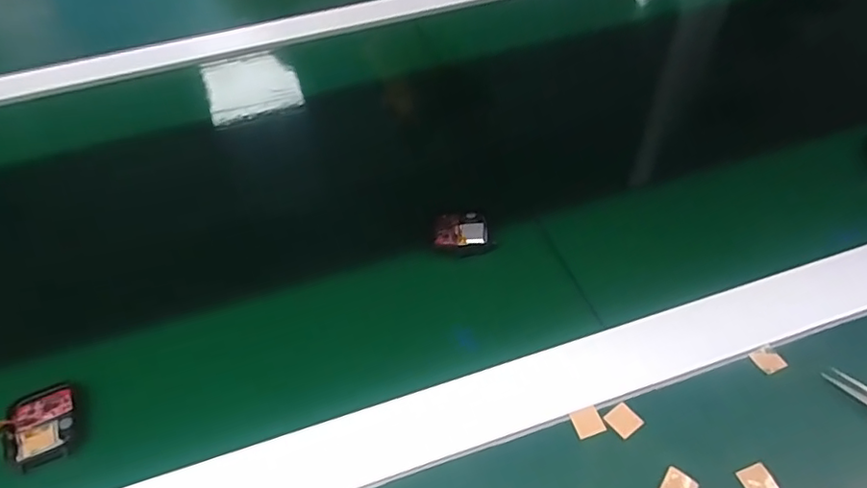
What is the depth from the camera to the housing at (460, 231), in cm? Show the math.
Opposite edges: (432, 244), (496, 244)
Actual size parallel to the image plane ≈ 4.4 cm
Size in pixels = 496 − 432 = 64 px
Focal length ≈ 560 px
Distance = focal length × actual size / size in pixels = 560 × 4.4 / 64 = 38.5 cm
